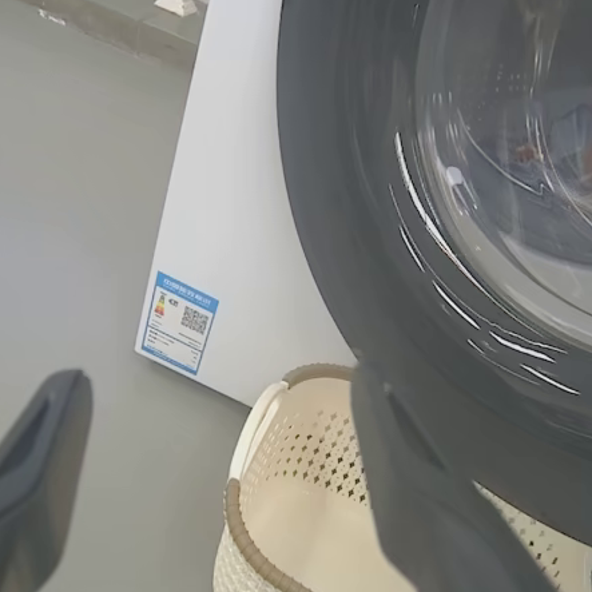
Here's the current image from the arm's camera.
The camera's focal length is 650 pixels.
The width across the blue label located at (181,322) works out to 62 mm.
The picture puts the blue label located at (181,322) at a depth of 599 mm.
